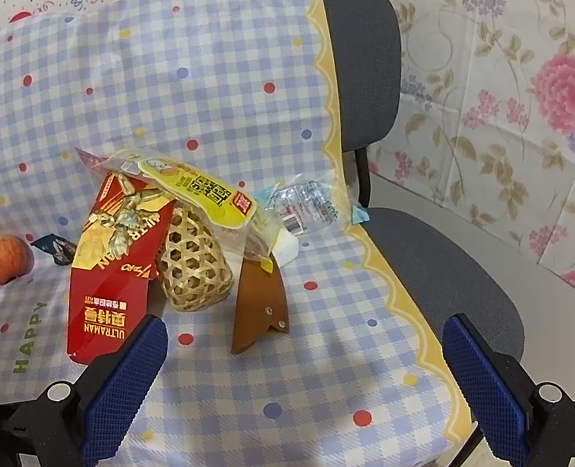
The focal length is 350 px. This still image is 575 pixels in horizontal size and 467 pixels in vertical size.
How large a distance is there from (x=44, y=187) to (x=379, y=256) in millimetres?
454

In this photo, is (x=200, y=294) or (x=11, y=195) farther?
(x=11, y=195)

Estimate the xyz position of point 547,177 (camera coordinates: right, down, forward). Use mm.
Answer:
(385, -81, 408)

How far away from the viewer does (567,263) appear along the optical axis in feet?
1.37

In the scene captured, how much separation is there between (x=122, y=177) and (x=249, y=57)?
0.23 m

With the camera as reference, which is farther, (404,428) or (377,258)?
(377,258)

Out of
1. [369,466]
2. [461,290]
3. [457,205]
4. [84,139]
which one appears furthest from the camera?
[457,205]

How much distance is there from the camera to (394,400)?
0.26m

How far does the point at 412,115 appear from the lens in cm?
58.0

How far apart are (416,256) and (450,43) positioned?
352mm

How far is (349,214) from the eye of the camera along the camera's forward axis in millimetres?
497

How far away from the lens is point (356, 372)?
11.26 inches

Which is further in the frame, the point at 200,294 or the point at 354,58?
the point at 354,58

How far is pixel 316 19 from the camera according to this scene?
1.367 ft

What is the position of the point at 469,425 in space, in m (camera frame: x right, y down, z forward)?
(0.160, 0.173, 0.245)

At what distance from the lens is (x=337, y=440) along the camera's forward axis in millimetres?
237

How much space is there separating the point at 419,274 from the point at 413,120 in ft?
1.09

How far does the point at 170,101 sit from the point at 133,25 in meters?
0.12

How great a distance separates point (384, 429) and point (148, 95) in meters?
0.45

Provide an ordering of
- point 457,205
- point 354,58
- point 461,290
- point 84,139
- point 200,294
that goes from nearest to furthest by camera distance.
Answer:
point 200,294, point 461,290, point 84,139, point 354,58, point 457,205

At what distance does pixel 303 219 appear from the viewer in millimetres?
484

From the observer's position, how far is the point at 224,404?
25.9cm

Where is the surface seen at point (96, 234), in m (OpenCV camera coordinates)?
(-0.179, 0.002, 0.291)
